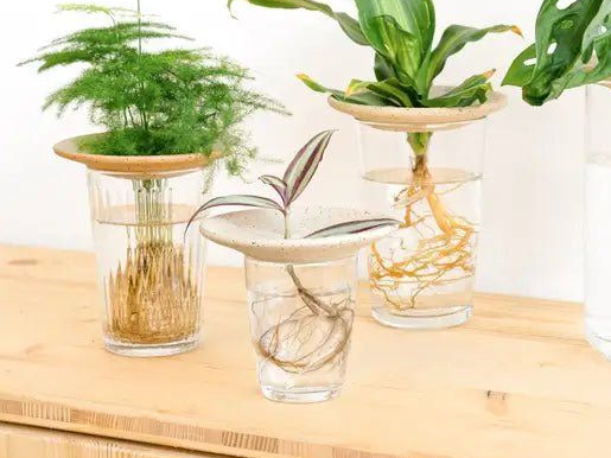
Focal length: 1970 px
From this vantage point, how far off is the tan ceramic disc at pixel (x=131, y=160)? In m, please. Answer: 1.22
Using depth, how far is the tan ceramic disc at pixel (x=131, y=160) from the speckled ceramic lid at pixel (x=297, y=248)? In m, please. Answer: 0.15
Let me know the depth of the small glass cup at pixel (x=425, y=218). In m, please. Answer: 1.28
